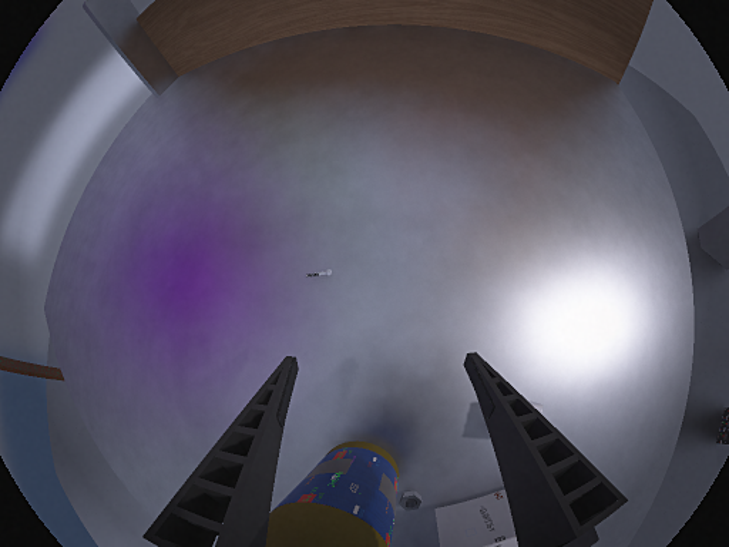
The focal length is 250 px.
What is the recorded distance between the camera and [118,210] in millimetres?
359

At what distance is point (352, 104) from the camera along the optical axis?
295mm

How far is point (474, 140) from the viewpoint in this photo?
9.62 inches

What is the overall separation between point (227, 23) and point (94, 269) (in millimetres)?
770

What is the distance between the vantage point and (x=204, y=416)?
0.653 ft

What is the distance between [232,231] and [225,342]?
0.406 ft

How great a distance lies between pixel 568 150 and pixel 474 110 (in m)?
0.135

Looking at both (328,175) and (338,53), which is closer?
(328,175)

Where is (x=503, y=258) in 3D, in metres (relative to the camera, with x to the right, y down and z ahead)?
(0.122, -0.013, 0.200)

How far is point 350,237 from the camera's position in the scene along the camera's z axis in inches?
9.07

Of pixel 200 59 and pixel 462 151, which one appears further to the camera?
pixel 200 59

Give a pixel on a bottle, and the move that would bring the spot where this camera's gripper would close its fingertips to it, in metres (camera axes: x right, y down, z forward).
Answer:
[341,502], offset (-0.020, 0.067, -0.026)

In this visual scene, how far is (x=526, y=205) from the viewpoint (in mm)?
211

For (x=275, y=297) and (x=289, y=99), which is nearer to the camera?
(x=275, y=297)

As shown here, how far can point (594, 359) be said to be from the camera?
155 mm

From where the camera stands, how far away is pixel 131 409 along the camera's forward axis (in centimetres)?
21.4

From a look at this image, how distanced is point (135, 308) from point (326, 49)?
59.8 cm

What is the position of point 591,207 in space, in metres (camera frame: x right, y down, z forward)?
(0.255, -0.074, 0.196)

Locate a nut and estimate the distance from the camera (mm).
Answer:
(410, 504), 145 mm
